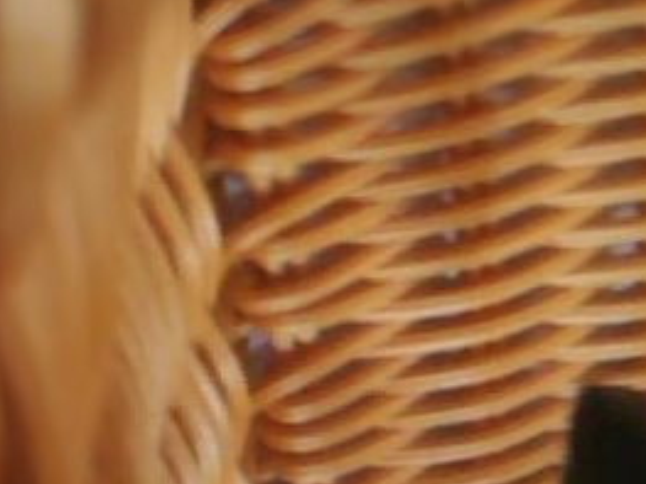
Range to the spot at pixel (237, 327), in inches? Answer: It's 6.1 in away.
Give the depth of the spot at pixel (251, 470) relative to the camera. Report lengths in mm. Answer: It's about 162 mm away.
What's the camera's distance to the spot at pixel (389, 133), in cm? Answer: Depth: 15.1 cm.
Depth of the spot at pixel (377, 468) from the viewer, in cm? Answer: The camera is 16.8 cm from the spot at pixel (377, 468).
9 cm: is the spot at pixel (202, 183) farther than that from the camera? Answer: Yes.
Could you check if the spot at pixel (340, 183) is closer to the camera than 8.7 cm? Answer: No.
